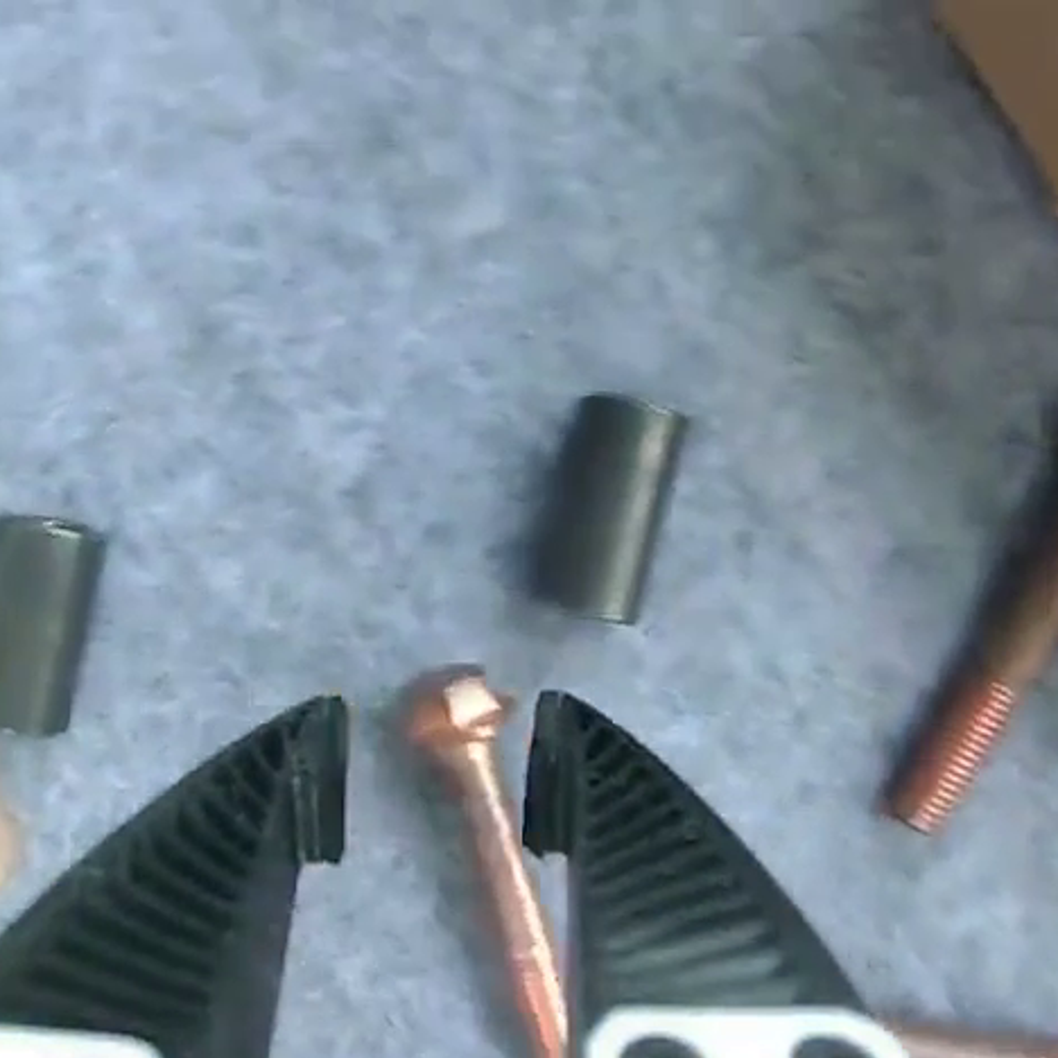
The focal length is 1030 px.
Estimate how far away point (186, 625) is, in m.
0.182
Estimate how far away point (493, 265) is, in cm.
18.1
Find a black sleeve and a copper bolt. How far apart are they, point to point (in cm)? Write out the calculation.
Black sleeve: pixel (604, 536), depth ≈ 16.6 cm
Copper bolt: pixel (480, 792), depth ≈ 17.2 cm
Difference in the image plane ≈ 4.7 cm
Depth difference = 17.2 − 16.6 = 0.6 cm
Total distance = √(difference in the image plane² + depth difference²) = √(4.7² + 0.6²) = 4.7 cm
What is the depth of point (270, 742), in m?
0.115
